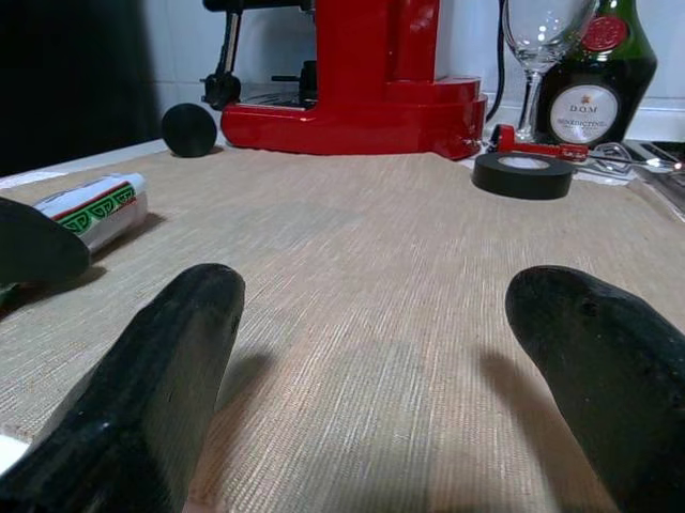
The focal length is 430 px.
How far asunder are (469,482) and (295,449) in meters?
0.04

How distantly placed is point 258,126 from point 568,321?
380 millimetres

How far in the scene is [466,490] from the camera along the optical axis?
0.303 feet

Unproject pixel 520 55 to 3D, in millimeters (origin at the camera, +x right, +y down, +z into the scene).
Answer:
(165, -183, 396)

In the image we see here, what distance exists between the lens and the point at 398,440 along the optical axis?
104 mm

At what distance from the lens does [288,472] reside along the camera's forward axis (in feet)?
0.31

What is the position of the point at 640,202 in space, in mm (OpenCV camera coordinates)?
(194, -32, 279)

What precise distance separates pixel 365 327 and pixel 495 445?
5.5cm

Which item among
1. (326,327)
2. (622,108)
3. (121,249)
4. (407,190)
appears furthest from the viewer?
(622,108)

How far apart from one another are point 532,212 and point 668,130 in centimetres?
32.7

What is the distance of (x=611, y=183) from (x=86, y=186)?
34.7cm

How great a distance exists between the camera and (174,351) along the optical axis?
0.07 m

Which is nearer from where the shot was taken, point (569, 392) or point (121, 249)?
point (569, 392)

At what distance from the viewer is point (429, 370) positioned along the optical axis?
0.13 meters

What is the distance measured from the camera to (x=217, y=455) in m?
0.10

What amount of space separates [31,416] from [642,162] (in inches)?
15.79

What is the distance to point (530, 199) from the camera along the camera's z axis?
28.1 cm

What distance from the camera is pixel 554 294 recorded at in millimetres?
86

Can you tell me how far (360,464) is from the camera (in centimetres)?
9.8

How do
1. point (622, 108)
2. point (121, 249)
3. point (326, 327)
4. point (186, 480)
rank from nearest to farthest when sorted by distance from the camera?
point (186, 480) → point (326, 327) → point (121, 249) → point (622, 108)

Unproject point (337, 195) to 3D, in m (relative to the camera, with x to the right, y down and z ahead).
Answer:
(-0.004, -0.037, 0.281)

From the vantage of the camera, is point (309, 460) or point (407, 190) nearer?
point (309, 460)
